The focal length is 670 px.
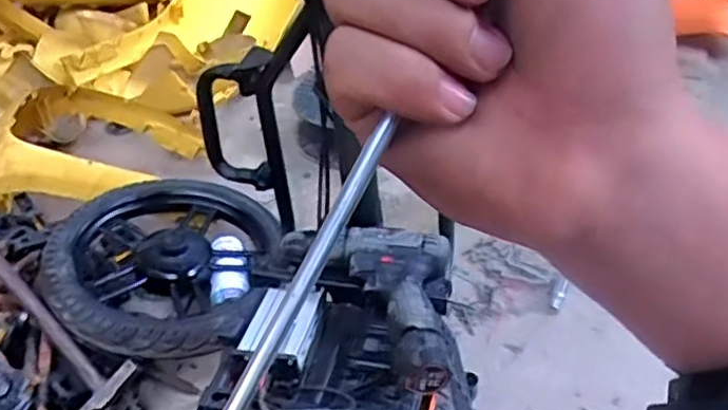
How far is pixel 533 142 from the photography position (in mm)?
178

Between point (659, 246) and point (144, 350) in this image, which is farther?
point (144, 350)

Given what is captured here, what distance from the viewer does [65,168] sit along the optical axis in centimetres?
133.1

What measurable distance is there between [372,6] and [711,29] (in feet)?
8.61

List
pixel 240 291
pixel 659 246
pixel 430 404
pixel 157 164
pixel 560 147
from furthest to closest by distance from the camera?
pixel 157 164, pixel 240 291, pixel 430 404, pixel 659 246, pixel 560 147

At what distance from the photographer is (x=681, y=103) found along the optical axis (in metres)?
0.18

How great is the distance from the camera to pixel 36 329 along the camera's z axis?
1033mm

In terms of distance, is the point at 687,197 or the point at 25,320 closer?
the point at 687,197

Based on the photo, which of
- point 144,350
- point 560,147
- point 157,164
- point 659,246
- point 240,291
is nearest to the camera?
point 560,147

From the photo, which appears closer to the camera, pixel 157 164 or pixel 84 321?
pixel 84 321

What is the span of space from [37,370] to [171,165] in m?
0.73

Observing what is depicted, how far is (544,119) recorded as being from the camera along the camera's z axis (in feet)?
0.58

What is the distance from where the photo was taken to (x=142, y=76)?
1806 millimetres

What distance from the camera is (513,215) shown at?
18.6 centimetres

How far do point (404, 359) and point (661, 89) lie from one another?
1.645ft

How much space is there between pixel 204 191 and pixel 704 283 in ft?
3.92

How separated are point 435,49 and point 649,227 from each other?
8.2 centimetres

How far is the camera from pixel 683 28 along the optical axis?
2.40m

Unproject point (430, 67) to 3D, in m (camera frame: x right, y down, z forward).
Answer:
(0.017, -0.036, 0.176)

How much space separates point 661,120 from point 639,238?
37 millimetres

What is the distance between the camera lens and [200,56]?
6.291 ft

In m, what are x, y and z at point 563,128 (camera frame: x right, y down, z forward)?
(0.052, -0.020, 0.175)

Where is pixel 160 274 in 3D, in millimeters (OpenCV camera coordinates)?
(-340, 116, 1134)
